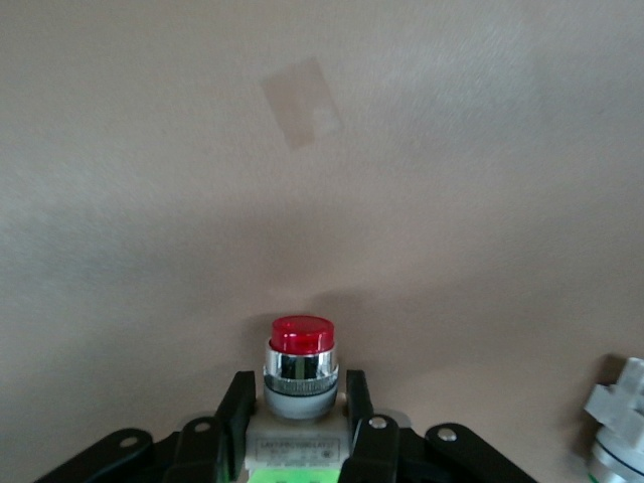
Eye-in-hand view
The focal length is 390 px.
point-to-point distance the point at [322, 373]–the red button at [301, 349] ... 0.5 inches
the point at [537, 210] / the point at [364, 180] distance ... 3.0 inches
estimated depth of the point at [537, 210] ... 6.6 inches
excess range of the point at [425, 269] relative to the point at [230, 416] ... 1.7 inches
sensor-to-red button at [301, 349] distance ... 5.4 inches
estimated 3D distance, the point at [502, 196] to the point at [230, 416] ... 5.3 inches
